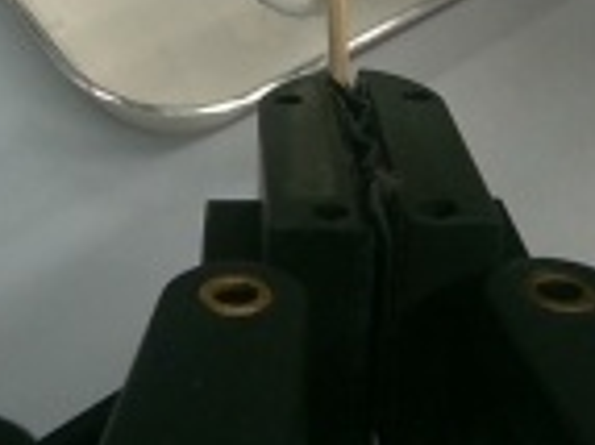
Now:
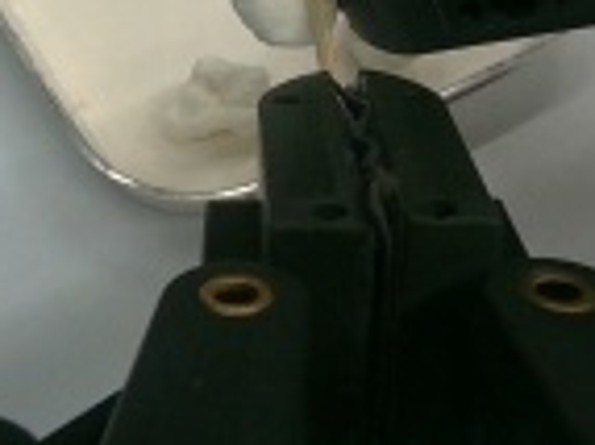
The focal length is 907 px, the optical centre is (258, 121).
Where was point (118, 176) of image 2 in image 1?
[101, 93]
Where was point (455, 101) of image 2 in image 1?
[454, 6]
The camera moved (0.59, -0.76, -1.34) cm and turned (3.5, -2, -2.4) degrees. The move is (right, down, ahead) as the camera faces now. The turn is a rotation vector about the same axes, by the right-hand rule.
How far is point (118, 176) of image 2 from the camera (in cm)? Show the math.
In image 1: (101, 93)
Lens distortion: small
Without the rotation = (101, 93) rotated by (-3.5, 2, 2.4) degrees = (134, 143)
Shift in y = 143 - 176 = -33 px
Pixels from centre = 143 - 121 = 22 px
Depth = (focal length × move down - pixels from centre × move ahead) / shift = (907 × (-0.76) - 22 × (-1.34)) / (-33) = (-689.32 - (-29.48)) / (-33) = -659.84 / (-33) = 20.0 cm
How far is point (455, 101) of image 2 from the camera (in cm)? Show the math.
In image 1: (454, 6)
Lens distortion: small
Without the rotation = (454, 6) rotated by (-3.5, 2, 2.4) degrees = (490, 70)
Shift in x = 490 - 455 = 35 px
Pixels from centre = 490 - 258 = 232 px
Depth = (focal length × move right - pixels from centre × move ahead) / shift = (907 × 0.59 - 232 × (-1.34)) / 35 = (535.13 - (-310.88)) / 35 = 846.01 / 35 = 24.2 cm
